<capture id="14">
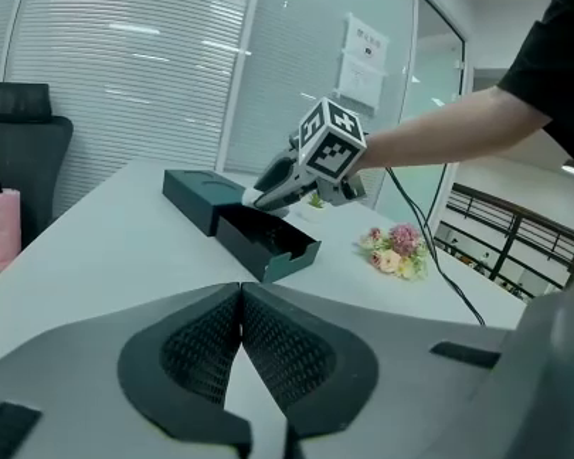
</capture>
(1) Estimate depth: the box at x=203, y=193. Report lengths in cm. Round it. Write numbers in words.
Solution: forty centimetres
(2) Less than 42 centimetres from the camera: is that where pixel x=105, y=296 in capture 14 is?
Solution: yes
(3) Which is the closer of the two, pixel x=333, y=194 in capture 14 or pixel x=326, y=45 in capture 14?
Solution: pixel x=333, y=194 in capture 14
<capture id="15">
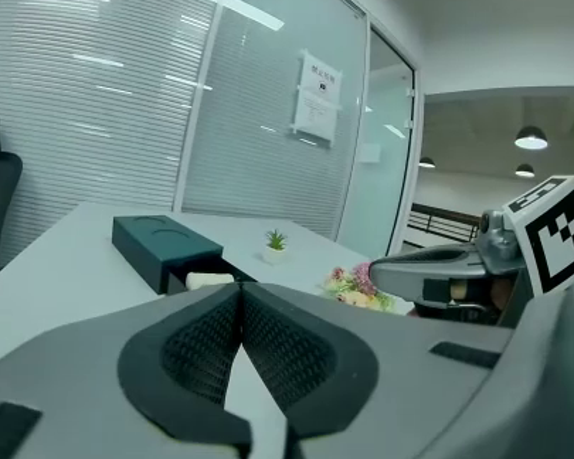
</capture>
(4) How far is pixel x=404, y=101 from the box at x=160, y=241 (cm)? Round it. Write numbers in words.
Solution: two hundred fifty-five centimetres
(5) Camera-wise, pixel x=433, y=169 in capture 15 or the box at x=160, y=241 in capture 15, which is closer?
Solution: the box at x=160, y=241 in capture 15
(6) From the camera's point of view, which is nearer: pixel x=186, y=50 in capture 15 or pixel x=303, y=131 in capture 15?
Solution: pixel x=186, y=50 in capture 15
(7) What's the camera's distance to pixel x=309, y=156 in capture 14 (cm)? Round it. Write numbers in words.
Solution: twenty-six centimetres
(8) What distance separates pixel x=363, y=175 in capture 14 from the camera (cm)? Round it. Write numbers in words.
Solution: one hundred thirty-seven centimetres
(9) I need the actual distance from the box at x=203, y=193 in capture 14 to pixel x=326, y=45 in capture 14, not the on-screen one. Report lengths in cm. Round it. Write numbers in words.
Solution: one hundred seven centimetres
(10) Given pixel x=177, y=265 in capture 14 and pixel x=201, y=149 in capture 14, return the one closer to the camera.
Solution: pixel x=177, y=265 in capture 14
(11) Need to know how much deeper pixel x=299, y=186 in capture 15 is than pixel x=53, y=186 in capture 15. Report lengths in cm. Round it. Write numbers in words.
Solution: seventy-four centimetres
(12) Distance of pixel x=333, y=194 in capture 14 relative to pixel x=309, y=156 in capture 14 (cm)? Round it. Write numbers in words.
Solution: nine centimetres
